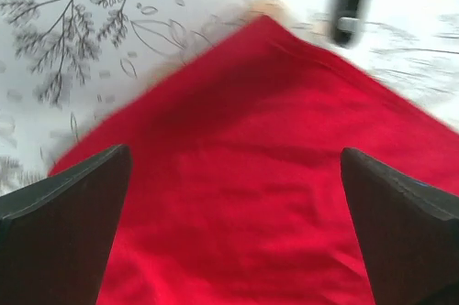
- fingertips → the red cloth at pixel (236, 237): 3.7 in.
